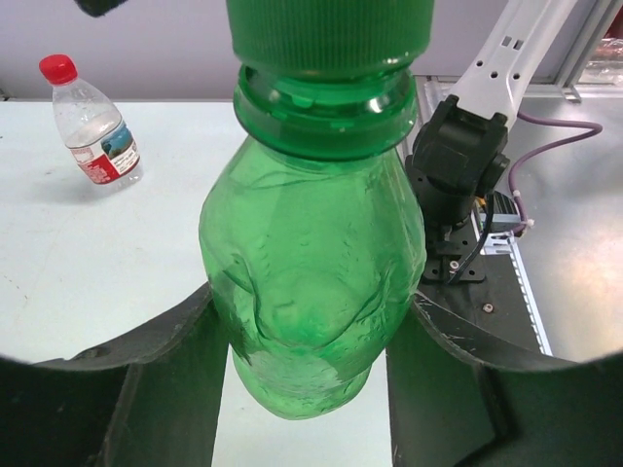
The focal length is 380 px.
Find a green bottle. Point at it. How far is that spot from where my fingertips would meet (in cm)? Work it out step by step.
Where the fingertips would meet: at (310, 281), depth ≈ 14.9 cm
Green bottle: at (312, 226), depth ≈ 8.1 cm
Forward = object depth − fingertip depth = 8.1 − 14.9 = -6.8 cm
Right of the fingertips ≈ 0.1 cm
Down from the fingertips ≈ -2.0 cm
Total distance = √(forward² + right² + down²) = √((-6.8)² + 0.1² + (-2.0)²) = 7.1 cm
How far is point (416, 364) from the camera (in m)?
0.10
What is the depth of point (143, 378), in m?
0.07
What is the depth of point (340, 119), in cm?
6.6
